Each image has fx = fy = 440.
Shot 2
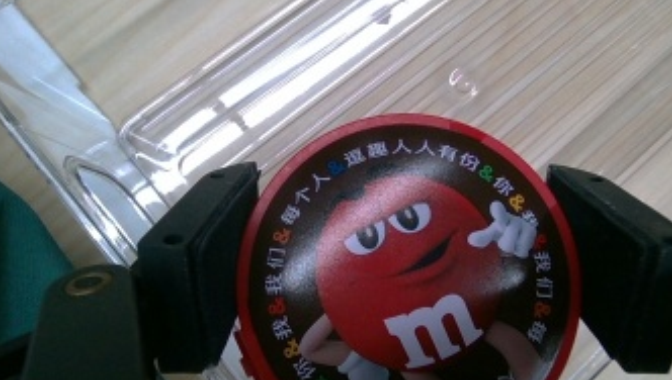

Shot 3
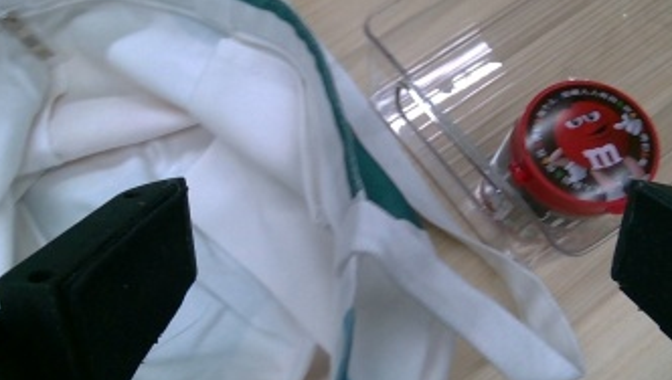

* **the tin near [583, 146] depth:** 18.8 cm.
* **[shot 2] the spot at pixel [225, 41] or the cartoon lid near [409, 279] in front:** The cartoon lid near [409, 279].
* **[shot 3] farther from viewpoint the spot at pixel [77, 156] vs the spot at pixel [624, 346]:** The spot at pixel [77, 156].
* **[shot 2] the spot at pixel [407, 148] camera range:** 7.3 cm.
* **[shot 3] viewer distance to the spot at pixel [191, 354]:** 25.3 cm.
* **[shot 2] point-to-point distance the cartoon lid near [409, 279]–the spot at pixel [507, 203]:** 2.1 cm.
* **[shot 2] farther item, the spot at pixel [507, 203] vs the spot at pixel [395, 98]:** The spot at pixel [395, 98].
